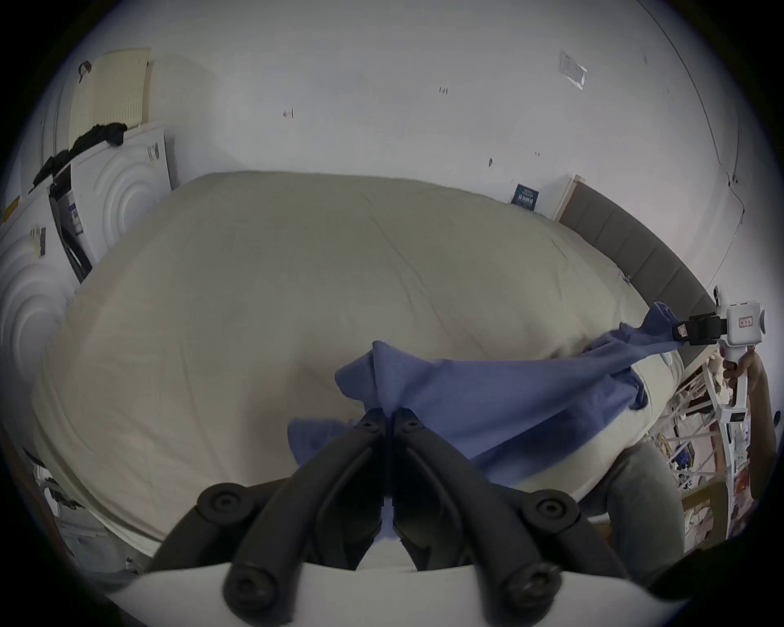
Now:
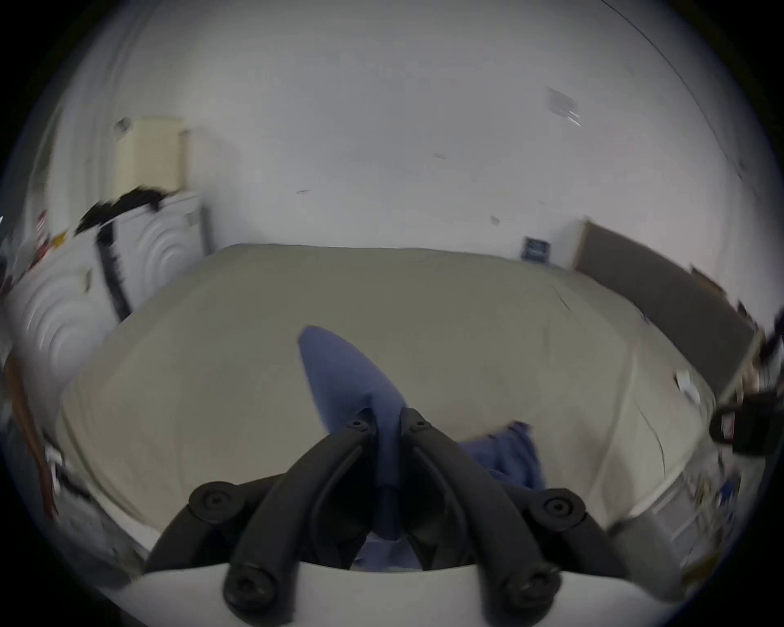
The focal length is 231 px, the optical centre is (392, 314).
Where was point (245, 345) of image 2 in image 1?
[254, 277]
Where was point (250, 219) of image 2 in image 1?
[224, 146]
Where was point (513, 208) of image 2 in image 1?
[510, 154]
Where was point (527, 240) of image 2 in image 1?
[519, 187]
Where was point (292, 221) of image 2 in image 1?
[274, 146]
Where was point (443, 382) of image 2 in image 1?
[489, 311]
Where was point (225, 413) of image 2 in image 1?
[253, 368]
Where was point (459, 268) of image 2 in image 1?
[461, 204]
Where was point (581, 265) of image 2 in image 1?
[564, 219]
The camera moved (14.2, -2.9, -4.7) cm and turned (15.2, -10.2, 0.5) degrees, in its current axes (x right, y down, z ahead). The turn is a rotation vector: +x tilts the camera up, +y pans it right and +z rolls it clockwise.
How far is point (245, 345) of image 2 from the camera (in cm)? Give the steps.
Same point in image 1: (254, 277)
Lens distortion: too large to triangulate
Depth by eye ≈ 41.5 cm
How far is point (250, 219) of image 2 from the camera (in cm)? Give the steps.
Same point in image 1: (224, 146)
Lens distortion: too large to triangulate
Depth by eye ≈ 104.5 cm
